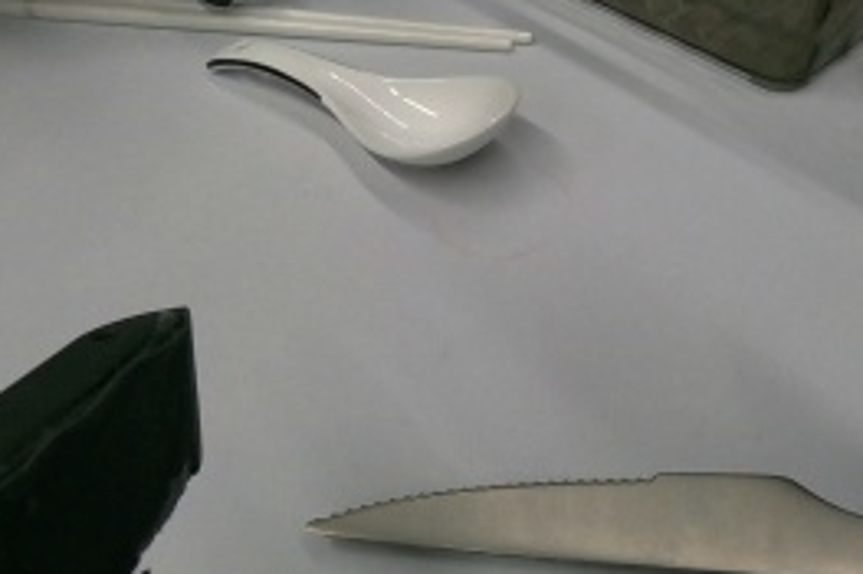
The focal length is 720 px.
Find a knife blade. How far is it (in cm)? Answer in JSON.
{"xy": [703, 523], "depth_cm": 14.0}
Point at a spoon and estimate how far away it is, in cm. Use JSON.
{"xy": [421, 123], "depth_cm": 21.1}
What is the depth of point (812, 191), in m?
0.195
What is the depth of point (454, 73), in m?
0.249
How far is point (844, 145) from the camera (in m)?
0.206
